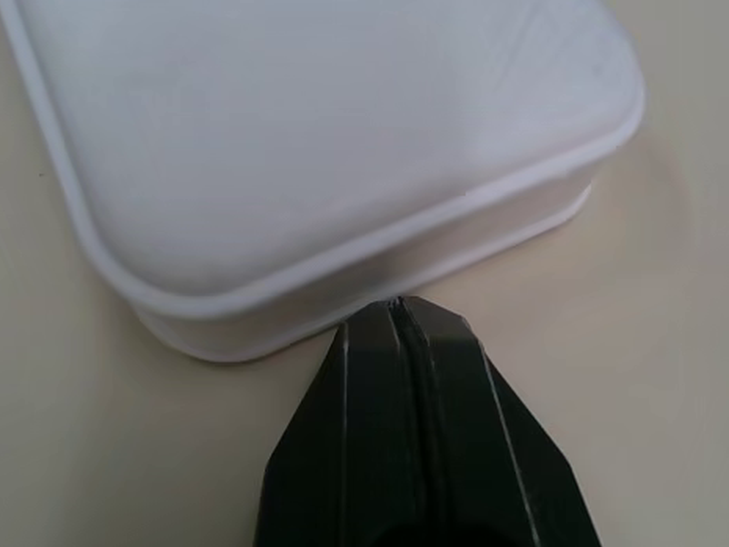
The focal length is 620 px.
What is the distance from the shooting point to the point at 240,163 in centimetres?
7.8

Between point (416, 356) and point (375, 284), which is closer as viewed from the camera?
point (416, 356)

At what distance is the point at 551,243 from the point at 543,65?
0.032m

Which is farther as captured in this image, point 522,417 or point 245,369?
point 245,369

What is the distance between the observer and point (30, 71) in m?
0.088

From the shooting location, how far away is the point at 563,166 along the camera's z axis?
84mm

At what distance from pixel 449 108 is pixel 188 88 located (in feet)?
0.115

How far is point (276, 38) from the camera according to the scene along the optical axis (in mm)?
87

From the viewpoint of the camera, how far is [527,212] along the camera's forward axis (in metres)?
0.095

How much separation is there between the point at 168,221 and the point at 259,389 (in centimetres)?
3.1

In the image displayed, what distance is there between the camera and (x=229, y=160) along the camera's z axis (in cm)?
7.8

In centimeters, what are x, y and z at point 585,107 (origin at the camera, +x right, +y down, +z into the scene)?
(3.0, -2.3, 8.4)

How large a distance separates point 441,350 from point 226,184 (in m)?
0.033

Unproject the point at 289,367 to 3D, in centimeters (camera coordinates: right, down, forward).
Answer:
(-1.1, 1.4, 9.4)

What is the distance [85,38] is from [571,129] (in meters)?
0.069

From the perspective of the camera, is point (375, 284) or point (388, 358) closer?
point (388, 358)

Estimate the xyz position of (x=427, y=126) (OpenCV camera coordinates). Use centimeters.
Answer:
(0.8, -1.9, 8.1)

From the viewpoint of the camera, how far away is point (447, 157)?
0.261 ft

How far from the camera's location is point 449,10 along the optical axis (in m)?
0.090

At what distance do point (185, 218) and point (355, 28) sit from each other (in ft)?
0.122

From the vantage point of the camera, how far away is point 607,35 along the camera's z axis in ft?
0.295
